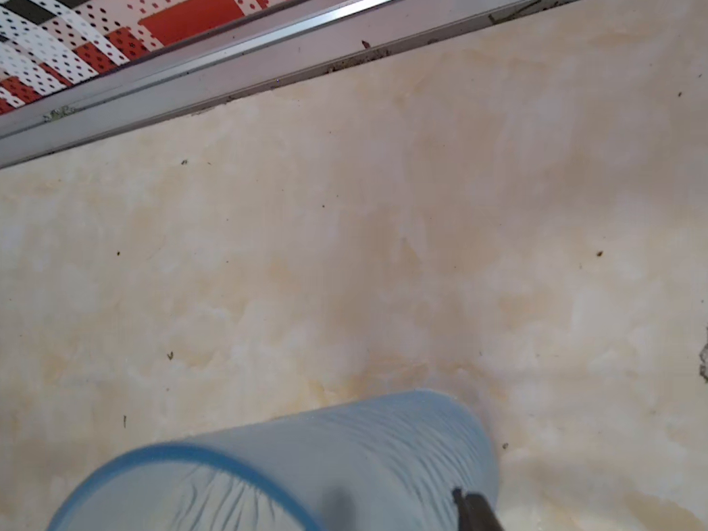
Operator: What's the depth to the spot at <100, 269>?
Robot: 29.8 cm
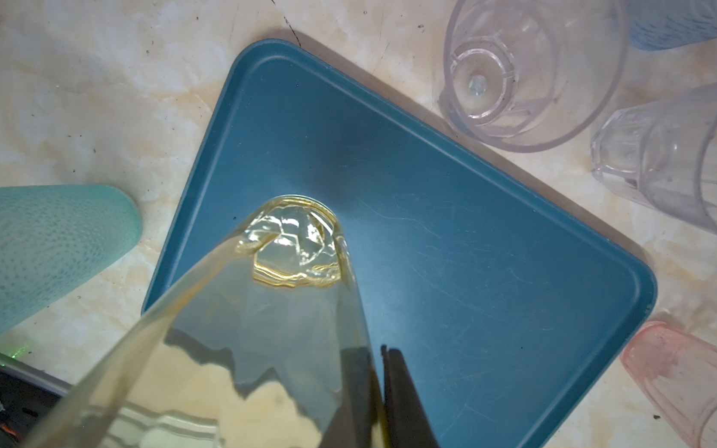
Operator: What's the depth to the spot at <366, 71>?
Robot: 21.5 cm
